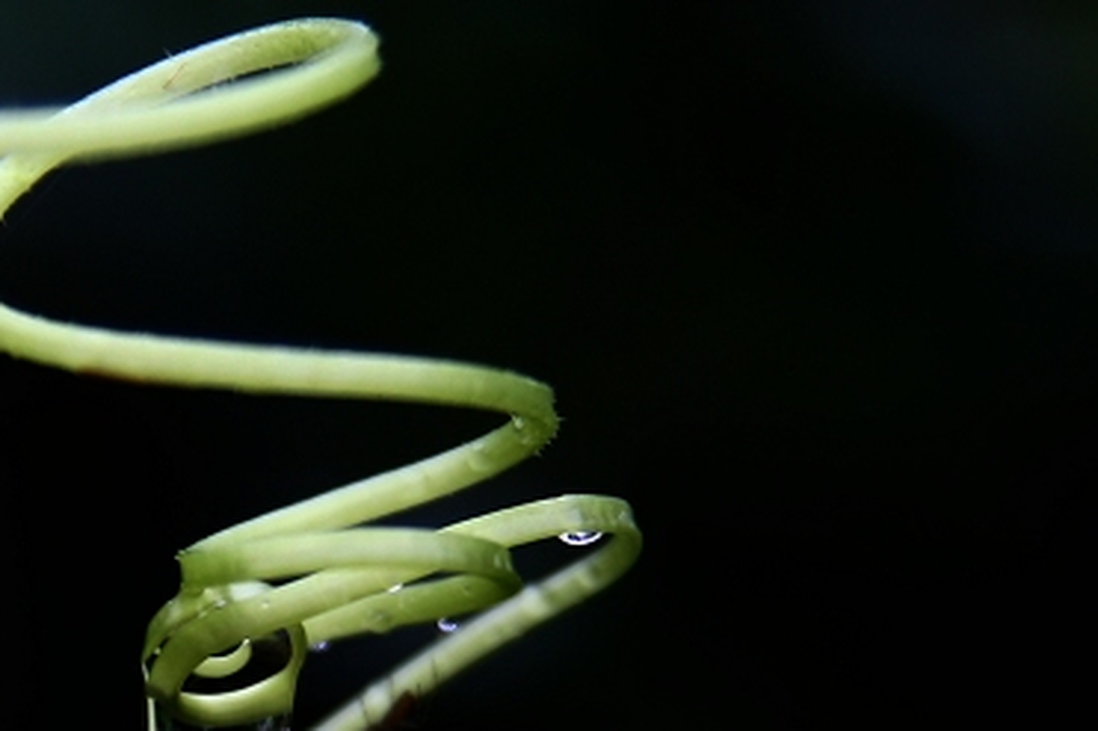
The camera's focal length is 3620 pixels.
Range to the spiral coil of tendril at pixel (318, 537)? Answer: roughly 9.0 cm
